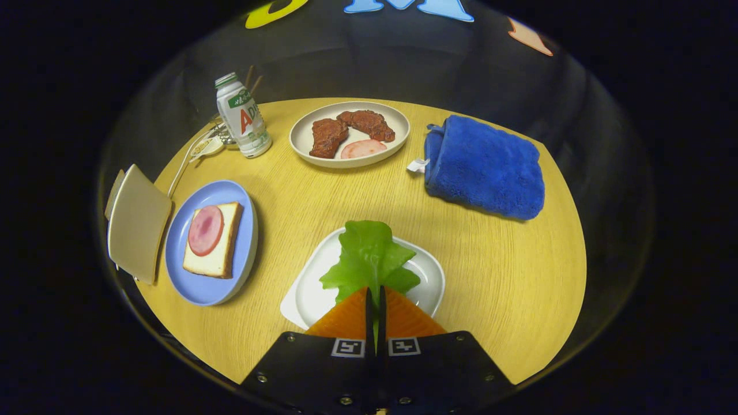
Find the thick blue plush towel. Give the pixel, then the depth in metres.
(487, 167), 0.188 m
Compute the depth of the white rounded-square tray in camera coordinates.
0.160 m
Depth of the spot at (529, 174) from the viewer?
0.178 m
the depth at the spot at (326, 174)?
0.263 m
